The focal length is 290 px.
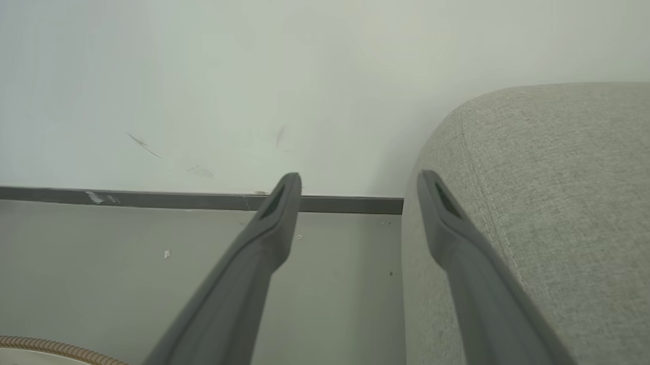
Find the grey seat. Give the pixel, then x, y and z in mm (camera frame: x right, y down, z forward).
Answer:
[587,195], at (136, 7, 142)

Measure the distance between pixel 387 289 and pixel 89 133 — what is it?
1.869ft

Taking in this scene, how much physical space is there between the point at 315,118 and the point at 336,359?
340 mm

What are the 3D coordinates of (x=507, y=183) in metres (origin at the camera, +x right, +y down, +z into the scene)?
(0.111, 0.001, 0.171)

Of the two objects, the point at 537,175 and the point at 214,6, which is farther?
the point at 214,6

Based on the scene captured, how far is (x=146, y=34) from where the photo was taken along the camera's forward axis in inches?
14.77

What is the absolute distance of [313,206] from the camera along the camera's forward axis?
582 mm

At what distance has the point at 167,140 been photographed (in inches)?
20.07

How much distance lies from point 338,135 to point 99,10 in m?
0.34

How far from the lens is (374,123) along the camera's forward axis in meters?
0.42

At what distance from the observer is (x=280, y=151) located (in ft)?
1.61

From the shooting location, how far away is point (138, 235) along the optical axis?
59.9 centimetres

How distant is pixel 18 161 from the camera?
1.996ft

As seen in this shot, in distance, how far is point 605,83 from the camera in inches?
9.02

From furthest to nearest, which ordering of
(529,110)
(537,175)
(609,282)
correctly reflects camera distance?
(529,110)
(537,175)
(609,282)

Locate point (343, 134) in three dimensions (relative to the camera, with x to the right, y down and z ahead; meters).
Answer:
(0.030, -0.074, 0.447)

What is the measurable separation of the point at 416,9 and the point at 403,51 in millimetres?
48

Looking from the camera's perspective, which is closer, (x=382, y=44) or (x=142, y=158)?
(x=382, y=44)
